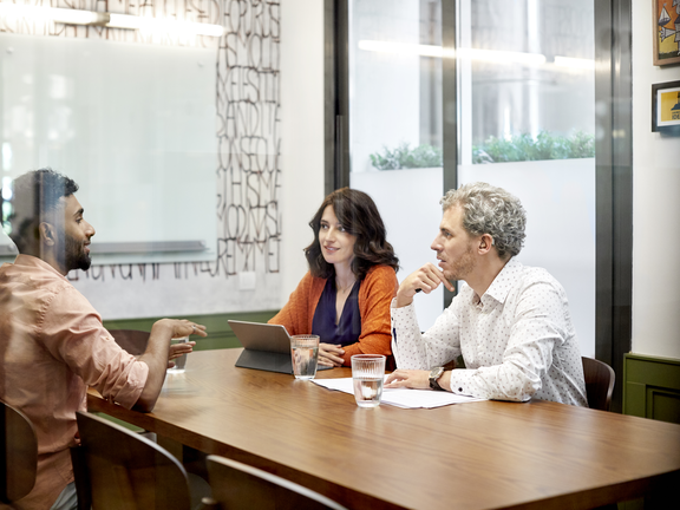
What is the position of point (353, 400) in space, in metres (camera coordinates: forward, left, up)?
(1.75, -0.03, -0.34)

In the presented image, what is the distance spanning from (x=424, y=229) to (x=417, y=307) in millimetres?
315

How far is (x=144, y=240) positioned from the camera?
5.41 feet

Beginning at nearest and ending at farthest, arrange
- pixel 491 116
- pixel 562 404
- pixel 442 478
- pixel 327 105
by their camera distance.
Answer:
pixel 442 478 → pixel 562 404 → pixel 327 105 → pixel 491 116

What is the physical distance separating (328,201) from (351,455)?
119 cm

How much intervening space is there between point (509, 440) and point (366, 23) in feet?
6.32

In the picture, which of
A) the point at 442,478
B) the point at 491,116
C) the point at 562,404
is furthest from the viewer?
the point at 491,116

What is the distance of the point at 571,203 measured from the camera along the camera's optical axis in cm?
252

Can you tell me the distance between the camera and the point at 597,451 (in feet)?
4.40

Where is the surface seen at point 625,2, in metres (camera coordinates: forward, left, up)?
(1.97, -0.73, 0.65)

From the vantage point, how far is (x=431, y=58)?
10.00 feet

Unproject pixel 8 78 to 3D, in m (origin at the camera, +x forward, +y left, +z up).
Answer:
(1.44, 0.65, 0.34)

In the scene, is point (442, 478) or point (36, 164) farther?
point (36, 164)

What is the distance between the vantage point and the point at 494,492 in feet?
3.62

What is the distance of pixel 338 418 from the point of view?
62.1 inches

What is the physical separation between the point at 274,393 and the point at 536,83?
1.54 m

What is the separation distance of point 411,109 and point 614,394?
152cm

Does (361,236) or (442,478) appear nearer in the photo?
(442,478)

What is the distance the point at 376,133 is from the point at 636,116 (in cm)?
117

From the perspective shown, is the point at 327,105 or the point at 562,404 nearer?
the point at 562,404

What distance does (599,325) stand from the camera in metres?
2.25

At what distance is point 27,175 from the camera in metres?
1.43

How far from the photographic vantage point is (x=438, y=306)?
284 cm
